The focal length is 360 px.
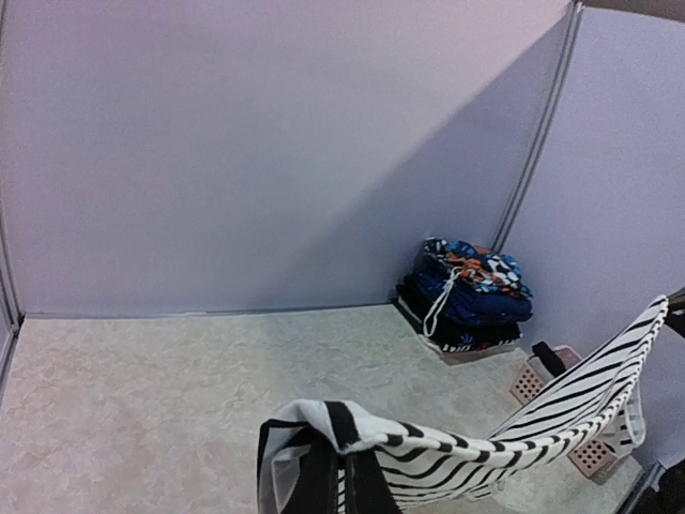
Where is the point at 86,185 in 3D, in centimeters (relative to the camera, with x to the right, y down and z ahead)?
(-41.0, -10.6, 48.5)

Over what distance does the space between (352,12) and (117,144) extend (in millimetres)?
444

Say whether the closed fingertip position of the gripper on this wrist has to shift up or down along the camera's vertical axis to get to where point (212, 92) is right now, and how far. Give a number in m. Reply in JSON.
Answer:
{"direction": "up", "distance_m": 0.302}

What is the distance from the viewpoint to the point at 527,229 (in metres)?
0.932

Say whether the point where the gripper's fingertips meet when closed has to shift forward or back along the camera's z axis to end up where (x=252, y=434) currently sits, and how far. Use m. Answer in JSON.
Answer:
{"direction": "forward", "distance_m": 0.382}

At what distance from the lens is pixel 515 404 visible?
656mm

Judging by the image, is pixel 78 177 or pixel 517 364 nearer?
pixel 78 177

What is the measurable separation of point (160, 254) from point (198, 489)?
403mm

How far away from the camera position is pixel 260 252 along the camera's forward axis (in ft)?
2.274

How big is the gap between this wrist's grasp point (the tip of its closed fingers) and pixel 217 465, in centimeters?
42.7

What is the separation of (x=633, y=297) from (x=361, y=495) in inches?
35.01

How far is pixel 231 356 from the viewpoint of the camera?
0.606 m

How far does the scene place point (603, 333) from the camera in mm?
707

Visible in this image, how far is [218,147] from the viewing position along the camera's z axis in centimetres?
56.1

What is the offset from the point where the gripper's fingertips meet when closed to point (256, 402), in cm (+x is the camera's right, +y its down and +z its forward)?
(-13.2, 18.5, 43.9)

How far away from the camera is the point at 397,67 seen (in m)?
0.621

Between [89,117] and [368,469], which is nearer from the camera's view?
[368,469]

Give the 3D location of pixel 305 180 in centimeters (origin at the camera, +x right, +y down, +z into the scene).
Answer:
(-6.3, -13.1, 66.0)

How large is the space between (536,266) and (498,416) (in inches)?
18.18

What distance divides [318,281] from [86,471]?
58.2 centimetres

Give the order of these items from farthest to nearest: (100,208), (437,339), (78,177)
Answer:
(437,339) → (100,208) → (78,177)

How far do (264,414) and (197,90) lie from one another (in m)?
0.512

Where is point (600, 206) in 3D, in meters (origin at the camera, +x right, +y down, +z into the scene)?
(0.634, -0.110, 0.726)

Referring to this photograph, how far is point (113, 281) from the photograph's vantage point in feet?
1.909

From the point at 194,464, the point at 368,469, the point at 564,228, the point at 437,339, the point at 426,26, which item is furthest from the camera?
the point at 564,228

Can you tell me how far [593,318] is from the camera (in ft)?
2.415
